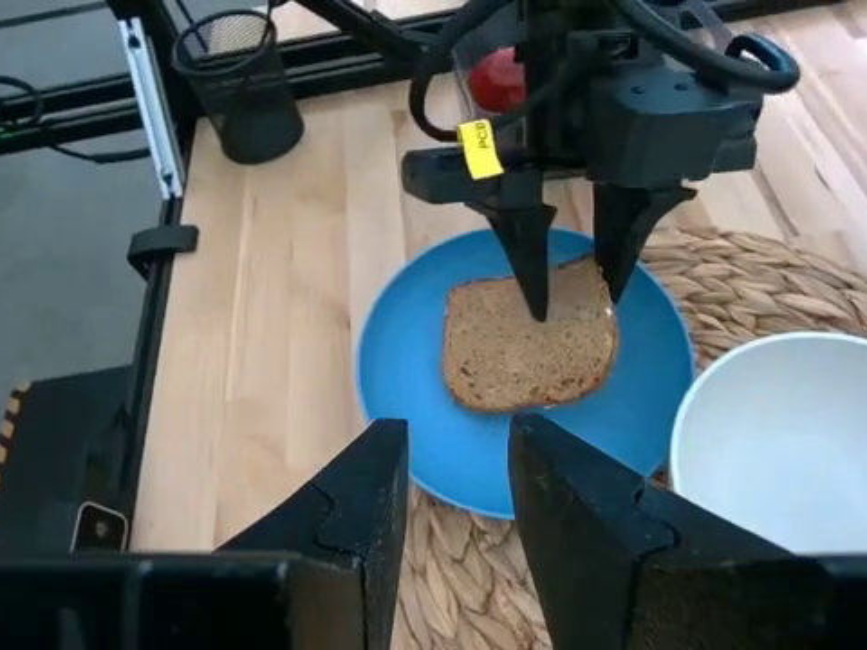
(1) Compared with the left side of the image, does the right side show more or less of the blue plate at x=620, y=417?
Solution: More.
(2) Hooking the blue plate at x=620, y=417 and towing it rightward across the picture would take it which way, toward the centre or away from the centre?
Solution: Away from the centre.
